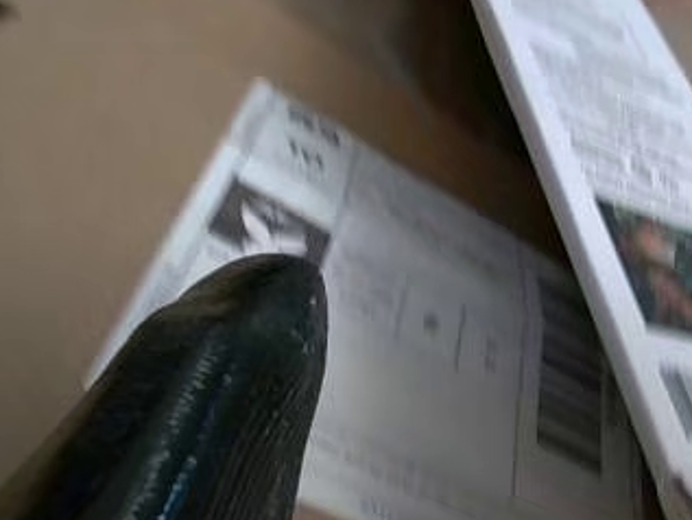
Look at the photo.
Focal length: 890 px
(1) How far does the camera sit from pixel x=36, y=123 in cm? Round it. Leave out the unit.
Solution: 14
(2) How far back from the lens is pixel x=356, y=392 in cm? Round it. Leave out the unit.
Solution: 13
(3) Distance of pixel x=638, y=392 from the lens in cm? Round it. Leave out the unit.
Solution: 12
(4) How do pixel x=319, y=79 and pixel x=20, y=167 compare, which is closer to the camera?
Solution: pixel x=20, y=167
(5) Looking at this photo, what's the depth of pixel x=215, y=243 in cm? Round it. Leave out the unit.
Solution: 14
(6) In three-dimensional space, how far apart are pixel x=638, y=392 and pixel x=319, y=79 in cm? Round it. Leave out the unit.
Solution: 10
